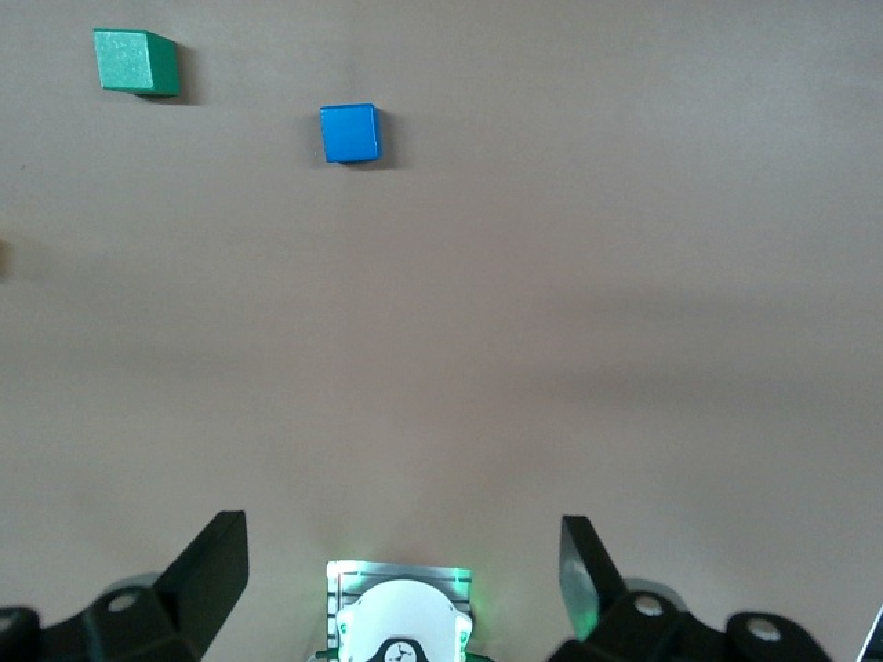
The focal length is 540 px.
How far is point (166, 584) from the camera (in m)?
0.114
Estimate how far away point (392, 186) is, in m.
0.562
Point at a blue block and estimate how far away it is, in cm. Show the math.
Location: (351, 127)
Opposite edges: (348, 106), (353, 162)
Size in pixels = sqrt((353 - 348)^2 + (162 - 106)^2) = 56 px
Real size: about 5.1 cm
Distance = focal length * real size / size in pixels = 540 * 5.1 / 56 = 49.2 cm
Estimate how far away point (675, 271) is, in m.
0.591
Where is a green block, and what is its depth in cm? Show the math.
Location: (135, 58)
Opposite edges: (134, 92), (138, 30)
Size in pixels = sqrt((138 - 134)^2 + (92 - 30)^2) = 62 px
Real size: about 5.2 cm
Distance = focal length * real size / size in pixels = 540 * 5.2 / 62 = 45.3 cm
